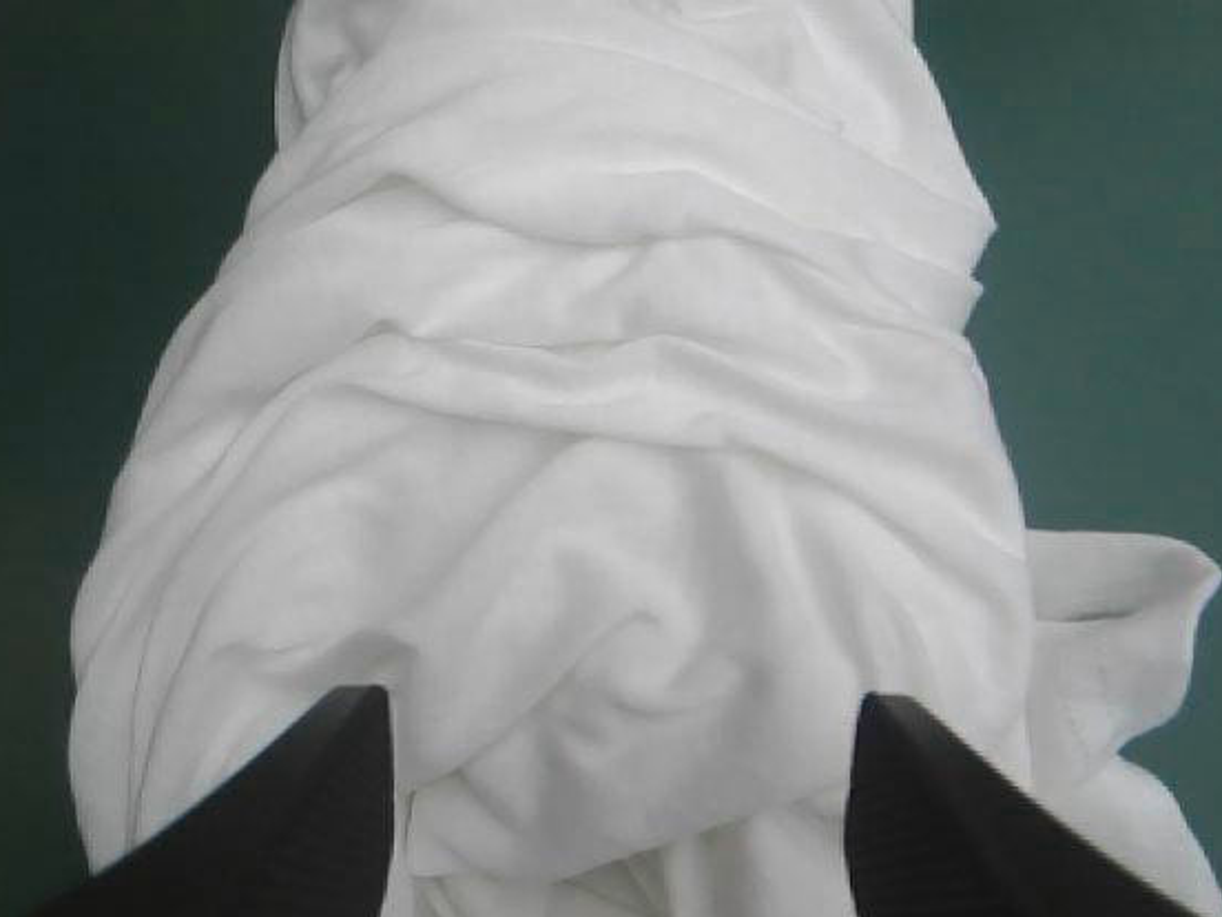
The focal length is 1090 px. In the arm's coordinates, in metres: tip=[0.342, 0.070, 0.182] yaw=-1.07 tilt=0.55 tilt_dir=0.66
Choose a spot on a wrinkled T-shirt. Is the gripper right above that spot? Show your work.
Wrinkled T-shirt: pixel (612, 486)
Where the gripper would land: (651, 737)
Offset right in the picture ≈ -0.008 m
Offset up in the picture ≈ 0.044 m
Picture right, in the arm's axes = (cos(yaw), sin(yaw)) = (cos(-1.07), sin(-1.07)) = (0.480, -0.877)
Picture up, in the arm's axes = (-sin(yaw), cos(yaw)) = (0.877, 0.480)
Move = offset right × picture right + offset up × picture up = -0.008 × (0.480, -0.877) + 0.044 × (0.877, 0.480) = (0.035, 0.028) m
New position = tip + move = (0.342, 0.070) + (0.035, 0.028) = (0.377, 0.098) m
Length of the move = √(0.035² + 0.028²) = 0.045 m
Lined up (within 0.02 m)? 0.045 ≥ 0.02, so no
